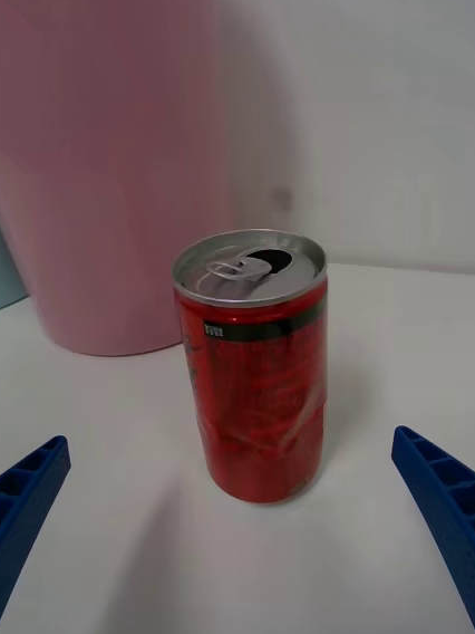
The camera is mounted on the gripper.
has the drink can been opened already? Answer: Yes, there's a dark opening in its lid.
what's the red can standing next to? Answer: a large pink cylindrical object
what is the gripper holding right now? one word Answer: Nothing
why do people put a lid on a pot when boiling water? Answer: It traps heat so the water boils faster.
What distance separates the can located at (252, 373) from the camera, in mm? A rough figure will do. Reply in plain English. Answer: Approximately 142 mm.
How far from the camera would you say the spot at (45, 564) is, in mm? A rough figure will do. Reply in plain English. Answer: Depth: 169 mm.
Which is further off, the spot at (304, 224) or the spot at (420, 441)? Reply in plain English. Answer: The more distant is the spot at (304, 224).
